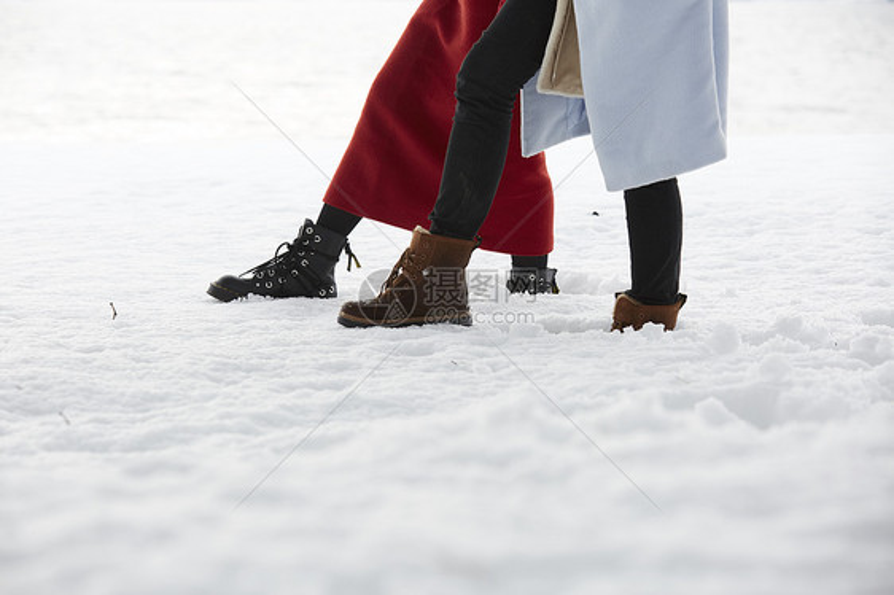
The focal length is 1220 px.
Operator: What's the distance from my viewpoint to the brown ankle boot @ (420, 287), in m?
Robot: 2.48
Operator: Tell me how long the shoe sole @ (406, 322) is, end to end. Measure in m.
Robot: 0.27
Operator: From end to end, how long is the brown ankle boot @ (420, 287), in m?
Robot: 0.31
Operator: What's the biggest dimension of the black lace-up boot @ (291, 269), in m?
Robot: 0.33
